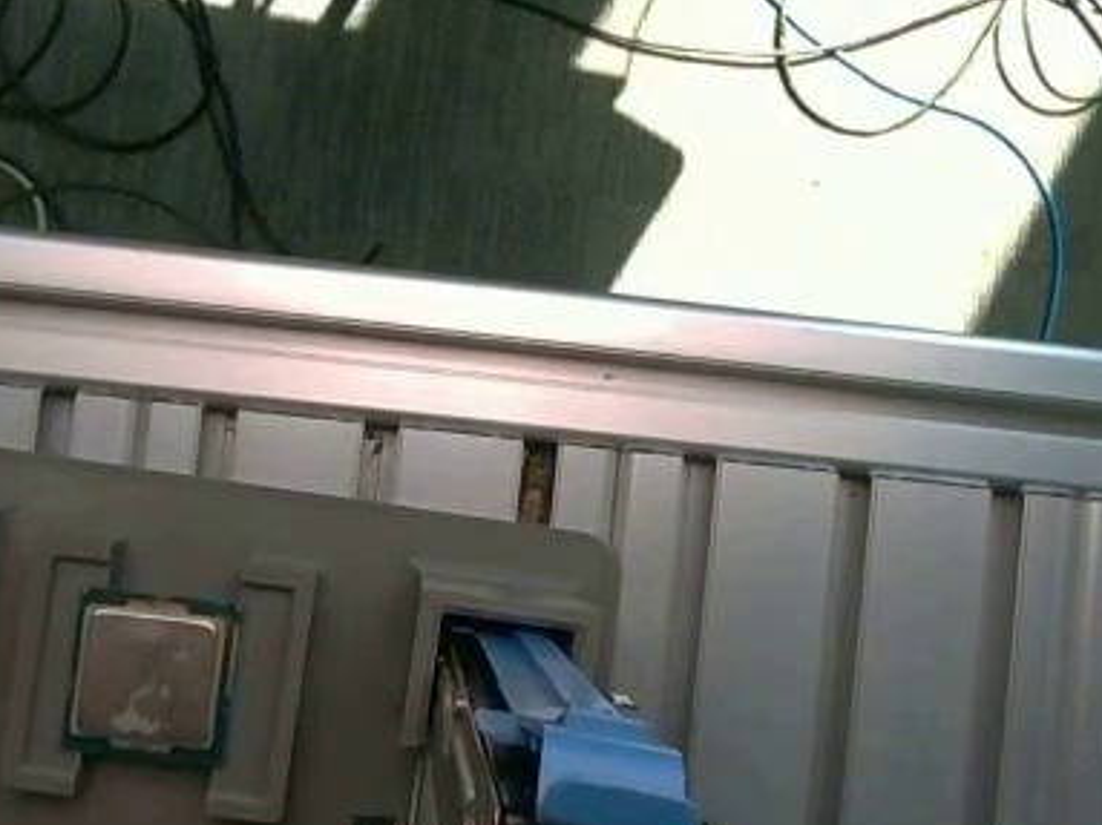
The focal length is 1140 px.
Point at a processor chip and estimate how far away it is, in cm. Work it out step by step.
Location: (151, 674)
Edges: (141, 756), (160, 599)
Size in the image = √((160 - 141)² + (756 - 599)²) = 158 px
True size ≈ 3.6 cm
Distance = focal length × true size / size in the image = 1140 × 3.6 / 158 = 26.0 cm
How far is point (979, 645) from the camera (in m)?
0.286
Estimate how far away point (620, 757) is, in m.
0.127
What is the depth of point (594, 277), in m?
1.139
